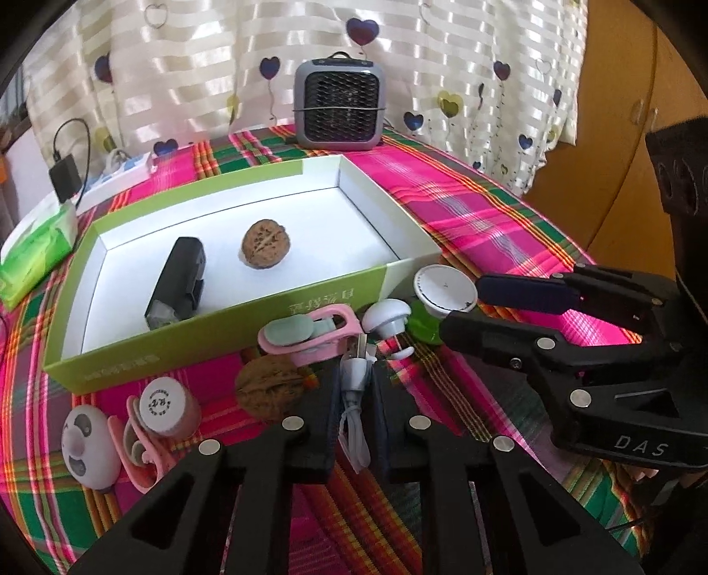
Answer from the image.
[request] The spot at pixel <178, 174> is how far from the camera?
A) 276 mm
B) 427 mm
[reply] A
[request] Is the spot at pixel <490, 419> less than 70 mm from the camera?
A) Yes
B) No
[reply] B
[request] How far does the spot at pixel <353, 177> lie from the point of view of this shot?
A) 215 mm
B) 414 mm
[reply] A
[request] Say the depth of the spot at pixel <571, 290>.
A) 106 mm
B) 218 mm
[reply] A
